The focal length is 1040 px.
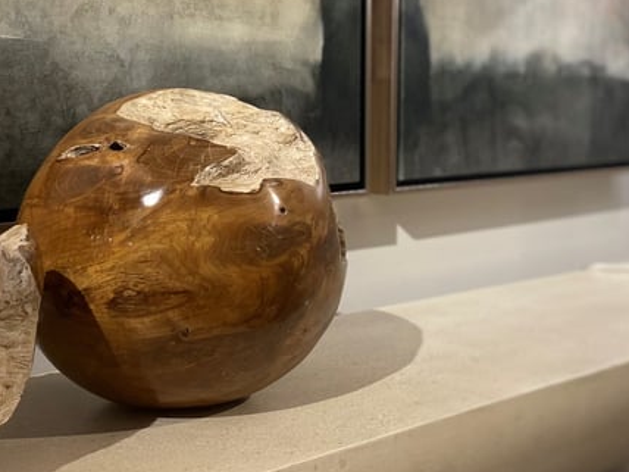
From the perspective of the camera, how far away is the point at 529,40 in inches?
56.0

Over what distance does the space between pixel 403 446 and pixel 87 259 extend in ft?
0.89

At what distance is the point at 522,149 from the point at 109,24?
674 millimetres

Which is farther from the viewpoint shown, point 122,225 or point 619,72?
point 619,72

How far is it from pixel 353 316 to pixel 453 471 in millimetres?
368

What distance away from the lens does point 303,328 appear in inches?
30.4

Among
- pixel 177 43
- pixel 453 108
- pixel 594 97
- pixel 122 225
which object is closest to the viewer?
pixel 122 225

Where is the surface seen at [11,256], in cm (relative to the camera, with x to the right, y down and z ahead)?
(-18, 1, 63)

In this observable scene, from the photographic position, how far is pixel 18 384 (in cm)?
65

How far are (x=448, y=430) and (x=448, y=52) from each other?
610 millimetres

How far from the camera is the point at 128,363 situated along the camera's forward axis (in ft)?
2.44

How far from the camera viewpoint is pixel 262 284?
28.6 inches

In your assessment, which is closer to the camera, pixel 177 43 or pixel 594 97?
pixel 177 43

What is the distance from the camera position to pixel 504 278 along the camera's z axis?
145 cm

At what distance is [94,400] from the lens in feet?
2.82

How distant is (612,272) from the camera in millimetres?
1529

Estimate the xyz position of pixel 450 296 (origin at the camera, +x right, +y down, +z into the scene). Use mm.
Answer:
(174, 75, 1334)

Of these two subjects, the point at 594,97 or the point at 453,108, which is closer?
the point at 453,108

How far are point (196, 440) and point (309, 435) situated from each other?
0.08m

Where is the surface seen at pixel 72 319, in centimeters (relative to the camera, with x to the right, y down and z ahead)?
(-17, 6, 73)

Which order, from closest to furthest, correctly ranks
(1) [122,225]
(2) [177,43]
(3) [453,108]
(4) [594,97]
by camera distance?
(1) [122,225] < (2) [177,43] < (3) [453,108] < (4) [594,97]

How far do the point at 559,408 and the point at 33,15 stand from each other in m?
0.58

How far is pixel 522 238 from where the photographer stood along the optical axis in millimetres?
1476
